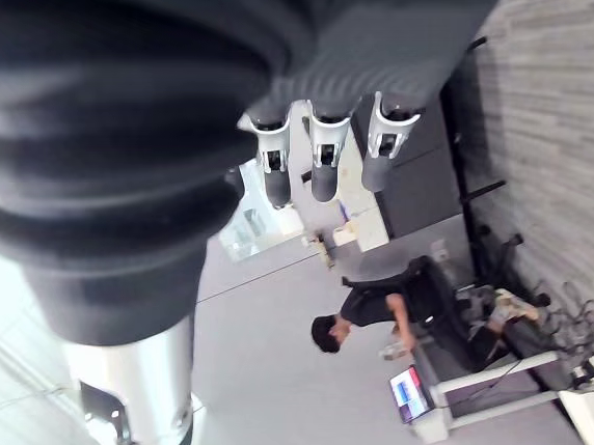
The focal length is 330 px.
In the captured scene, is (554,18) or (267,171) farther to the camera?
(554,18)

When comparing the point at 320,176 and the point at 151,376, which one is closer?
the point at 151,376

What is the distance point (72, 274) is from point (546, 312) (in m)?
2.08

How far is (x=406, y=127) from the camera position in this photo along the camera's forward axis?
0.367ft

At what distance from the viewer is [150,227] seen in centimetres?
6.0

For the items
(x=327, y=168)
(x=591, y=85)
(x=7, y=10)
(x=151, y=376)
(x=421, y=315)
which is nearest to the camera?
(x=7, y=10)

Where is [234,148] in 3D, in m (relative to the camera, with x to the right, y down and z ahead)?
(-0.012, -0.014, 0.062)

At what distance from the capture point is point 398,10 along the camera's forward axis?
0.06 meters

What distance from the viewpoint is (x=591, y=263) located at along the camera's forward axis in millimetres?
1315

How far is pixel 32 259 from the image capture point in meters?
0.06

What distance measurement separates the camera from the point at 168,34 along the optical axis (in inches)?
1.72

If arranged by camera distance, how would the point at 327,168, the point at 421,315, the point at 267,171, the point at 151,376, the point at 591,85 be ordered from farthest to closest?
the point at 421,315 > the point at 591,85 > the point at 327,168 > the point at 267,171 > the point at 151,376

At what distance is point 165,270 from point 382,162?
0.420 feet

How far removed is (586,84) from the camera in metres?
1.09

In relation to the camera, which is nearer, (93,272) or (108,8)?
(108,8)

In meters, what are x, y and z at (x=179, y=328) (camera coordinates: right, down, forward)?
(-0.046, 0.041, 0.122)

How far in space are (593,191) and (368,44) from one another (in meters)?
1.50

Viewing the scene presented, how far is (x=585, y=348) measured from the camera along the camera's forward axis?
1472 millimetres

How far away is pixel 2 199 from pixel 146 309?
0.04 meters

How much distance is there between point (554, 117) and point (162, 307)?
1.54 m

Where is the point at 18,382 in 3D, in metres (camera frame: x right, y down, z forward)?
(-1.704, 0.976, 1.804)

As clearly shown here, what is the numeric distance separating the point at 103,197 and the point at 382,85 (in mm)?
66

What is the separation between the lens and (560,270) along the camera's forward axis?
150.3cm
